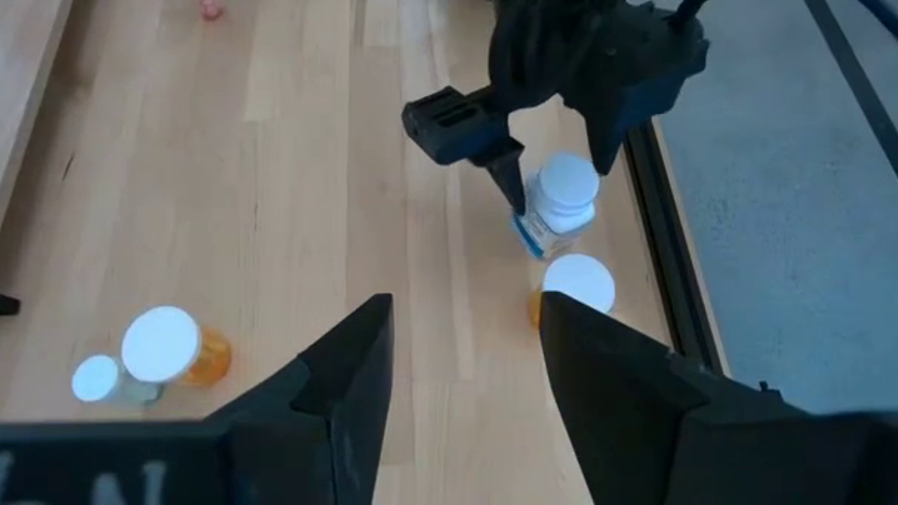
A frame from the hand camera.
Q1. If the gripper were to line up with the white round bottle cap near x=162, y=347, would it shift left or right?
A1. Left

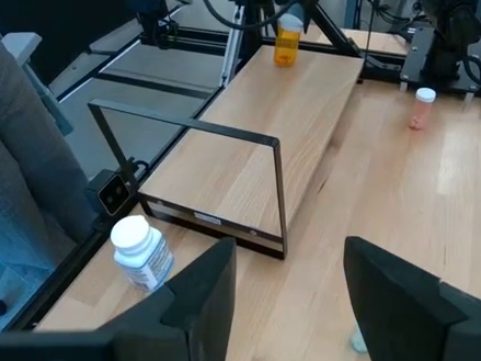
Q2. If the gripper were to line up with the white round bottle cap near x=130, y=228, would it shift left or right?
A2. Left

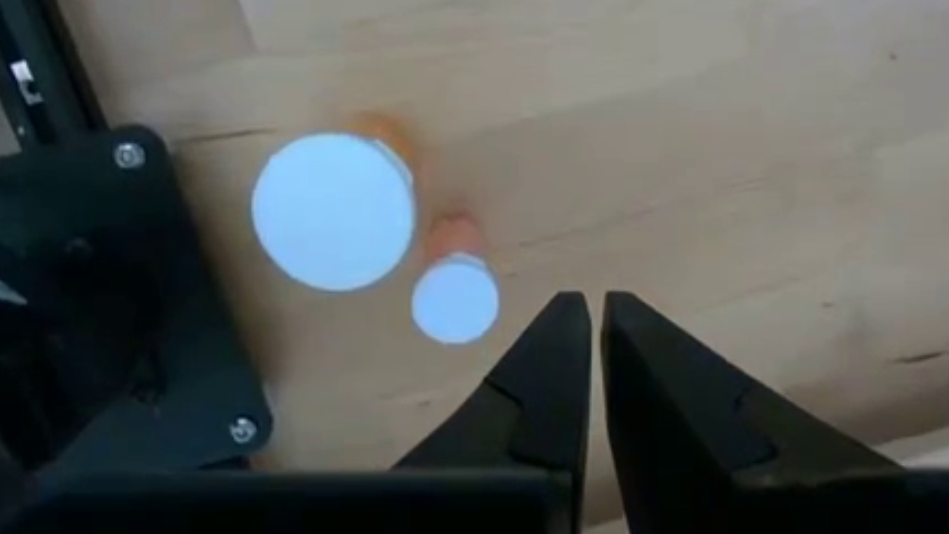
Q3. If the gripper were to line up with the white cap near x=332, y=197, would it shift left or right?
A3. Left

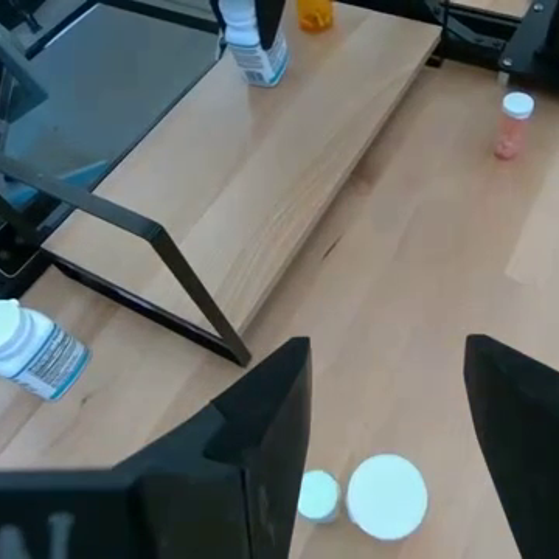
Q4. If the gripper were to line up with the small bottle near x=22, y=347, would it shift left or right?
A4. Left

